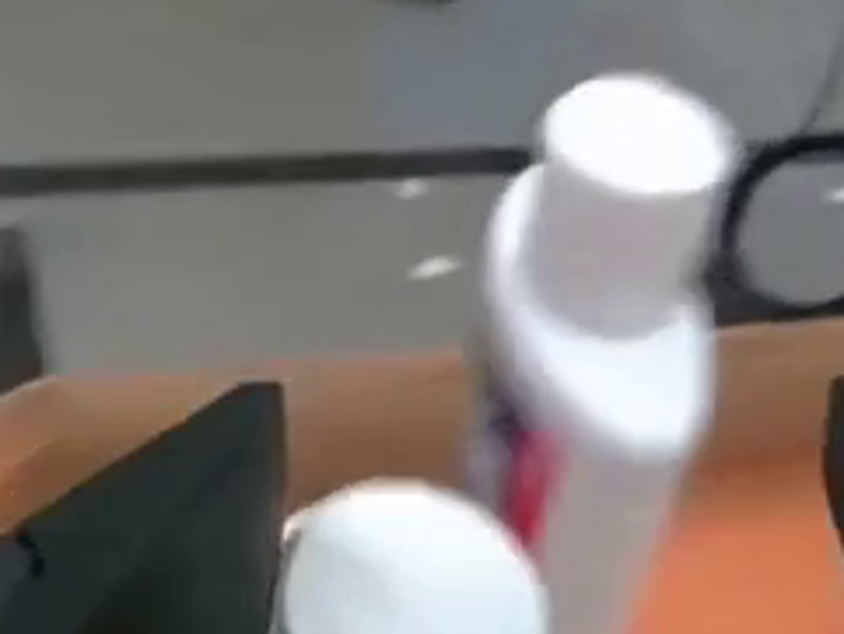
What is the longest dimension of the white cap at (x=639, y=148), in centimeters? My estimate is 4.0 cm.
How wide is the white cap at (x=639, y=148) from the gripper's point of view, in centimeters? My estimate is 2.6 cm.
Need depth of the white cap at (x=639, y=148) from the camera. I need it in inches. Maybe 6.5 in.
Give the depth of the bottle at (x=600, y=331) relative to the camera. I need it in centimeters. Approximately 17.4 cm.
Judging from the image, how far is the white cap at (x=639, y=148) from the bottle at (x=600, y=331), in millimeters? Close to 29 mm.
